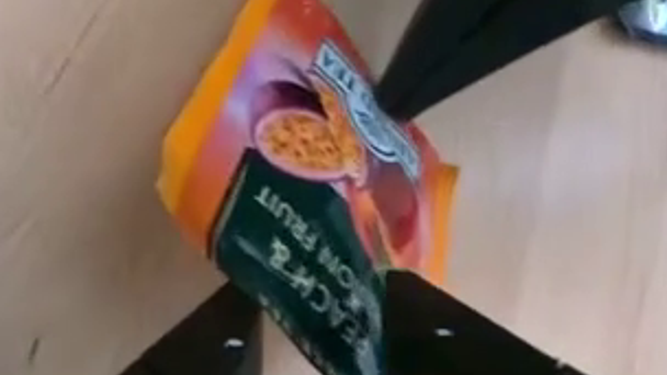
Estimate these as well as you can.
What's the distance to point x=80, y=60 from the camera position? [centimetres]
The camera is 10.6 centimetres from point x=80, y=60.
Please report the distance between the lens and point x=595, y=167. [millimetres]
It's about 220 millimetres away.
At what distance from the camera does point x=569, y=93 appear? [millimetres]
Around 215 millimetres.
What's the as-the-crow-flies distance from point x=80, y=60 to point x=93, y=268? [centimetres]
Around 3.2 centimetres, point to point.
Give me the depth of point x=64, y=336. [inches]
Close to 3.9 inches.
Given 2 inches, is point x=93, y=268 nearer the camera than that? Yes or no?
No
